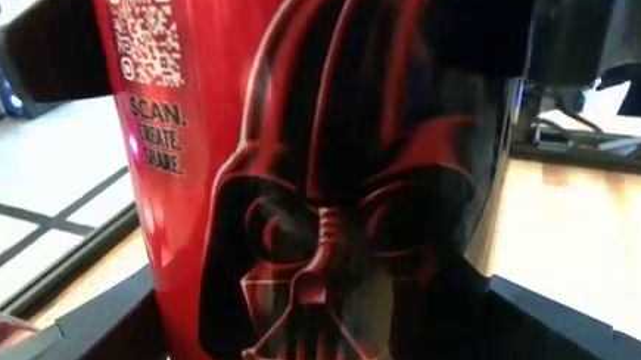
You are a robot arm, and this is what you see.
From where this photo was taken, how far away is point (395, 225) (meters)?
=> 0.071 meters
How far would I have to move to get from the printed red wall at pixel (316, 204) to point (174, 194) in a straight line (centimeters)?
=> 2.1 centimeters
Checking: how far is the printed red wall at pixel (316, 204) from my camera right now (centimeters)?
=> 6.7 centimeters
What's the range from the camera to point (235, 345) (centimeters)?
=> 7.6 centimeters
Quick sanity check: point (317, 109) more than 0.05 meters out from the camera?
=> yes
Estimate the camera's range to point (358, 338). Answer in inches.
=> 3.0 inches
